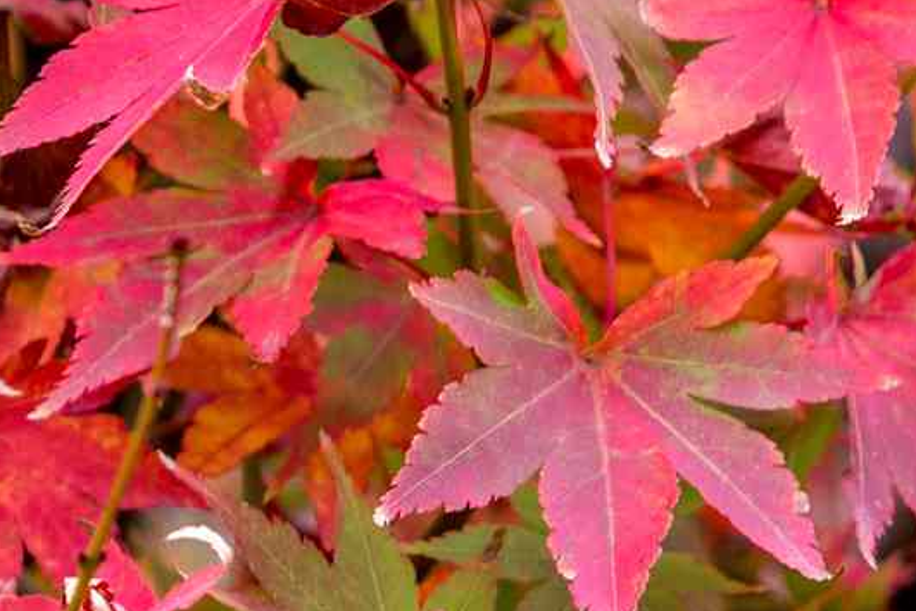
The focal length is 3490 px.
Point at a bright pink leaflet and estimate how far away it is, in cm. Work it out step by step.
Pixel: (616, 423)
Edge pixels: (425, 413), (834, 392)
Apparent size = √((834 - 425)² + (413 - 392)²) = 410 px
Physical size ≈ 6.9 cm
Distance = focal length · physical size / apparent size = 3490 · 6.9 / 410 = 58.7 cm
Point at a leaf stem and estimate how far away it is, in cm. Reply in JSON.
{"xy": [95, 535], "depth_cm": 48.5}
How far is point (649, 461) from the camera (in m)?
0.58
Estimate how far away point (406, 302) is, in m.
0.70
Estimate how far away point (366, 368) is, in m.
0.70
